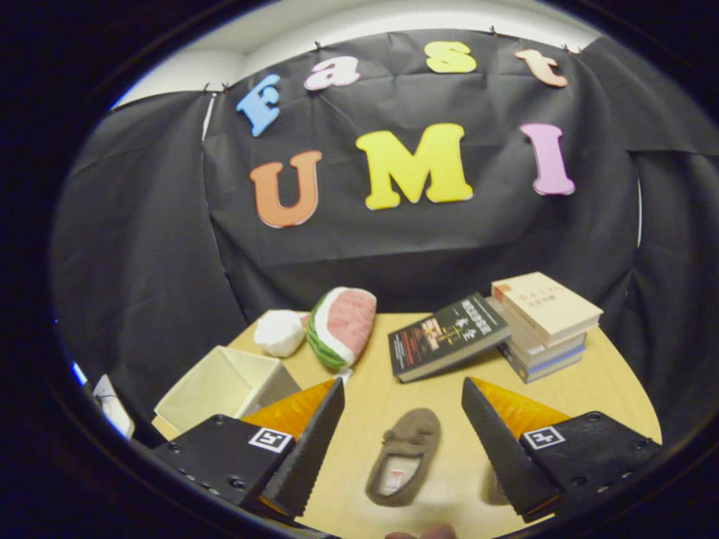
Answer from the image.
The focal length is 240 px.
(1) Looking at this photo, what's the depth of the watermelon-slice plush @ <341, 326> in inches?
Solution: 21.2
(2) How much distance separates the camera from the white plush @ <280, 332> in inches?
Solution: 23.8
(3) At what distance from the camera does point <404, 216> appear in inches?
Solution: 29.9
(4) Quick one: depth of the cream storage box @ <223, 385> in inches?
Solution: 16.4
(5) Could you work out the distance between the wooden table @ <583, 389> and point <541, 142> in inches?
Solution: 33.6
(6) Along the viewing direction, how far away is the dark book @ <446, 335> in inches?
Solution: 18.6
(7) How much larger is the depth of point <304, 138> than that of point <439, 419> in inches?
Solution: 18.2
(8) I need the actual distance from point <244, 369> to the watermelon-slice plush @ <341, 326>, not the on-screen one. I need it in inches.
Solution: 10.2
